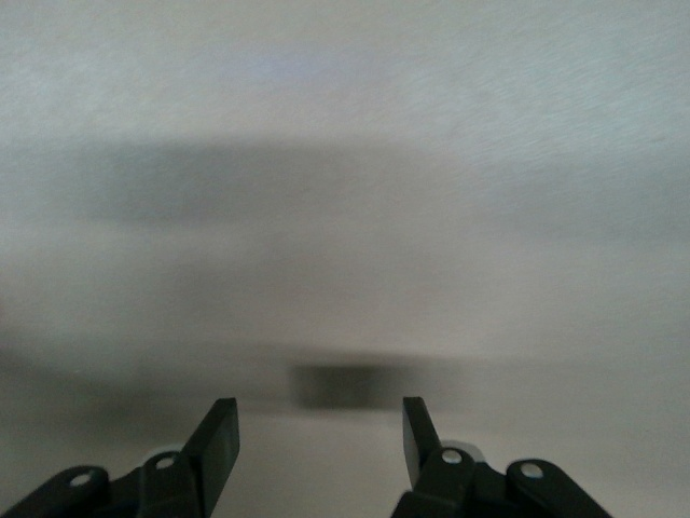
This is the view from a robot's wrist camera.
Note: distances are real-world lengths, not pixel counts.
- dist pixel (249,334) to pixel (463,275): 9 centimeters
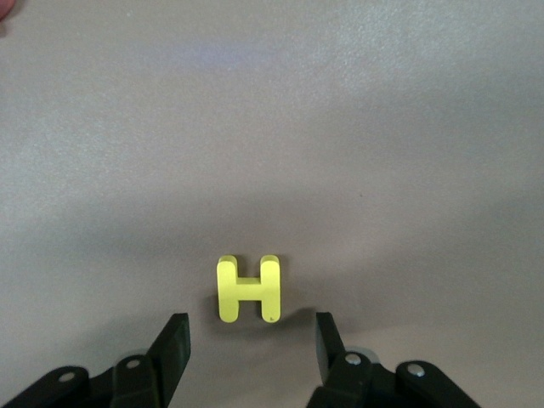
- dist pixel (318,117) to pixel (342,201): 4 centimeters
